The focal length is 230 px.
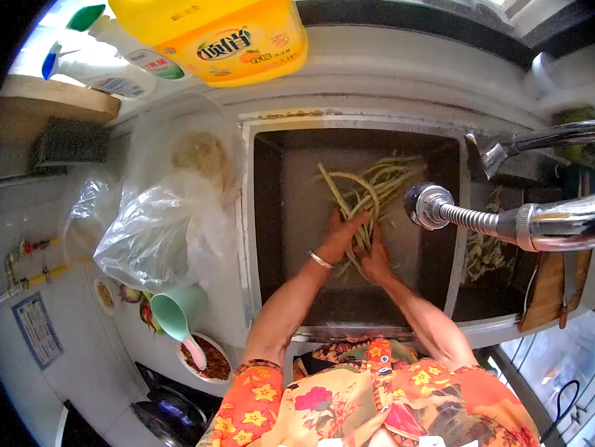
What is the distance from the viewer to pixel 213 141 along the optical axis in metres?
0.38

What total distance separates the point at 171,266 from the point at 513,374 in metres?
1.79

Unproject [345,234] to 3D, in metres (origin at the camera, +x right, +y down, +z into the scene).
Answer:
(0.090, 0.020, 0.422)

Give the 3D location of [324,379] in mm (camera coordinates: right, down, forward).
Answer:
(27, 182, 223)

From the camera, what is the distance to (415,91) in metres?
0.29

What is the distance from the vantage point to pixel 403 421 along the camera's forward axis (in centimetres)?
14.1

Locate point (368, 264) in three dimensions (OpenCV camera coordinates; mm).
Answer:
(142, 83, 442)

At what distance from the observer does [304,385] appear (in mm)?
223

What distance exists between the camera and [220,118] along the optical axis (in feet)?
1.23

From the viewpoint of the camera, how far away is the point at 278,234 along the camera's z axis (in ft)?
1.78

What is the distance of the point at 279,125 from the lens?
1.212ft

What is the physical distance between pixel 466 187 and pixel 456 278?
17.1 cm

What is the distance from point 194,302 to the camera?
45.9 cm

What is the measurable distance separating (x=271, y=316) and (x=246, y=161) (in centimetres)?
25.9

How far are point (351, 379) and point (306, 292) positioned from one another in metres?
0.17

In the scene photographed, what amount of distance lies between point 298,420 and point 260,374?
0.281ft

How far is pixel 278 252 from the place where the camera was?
545 mm
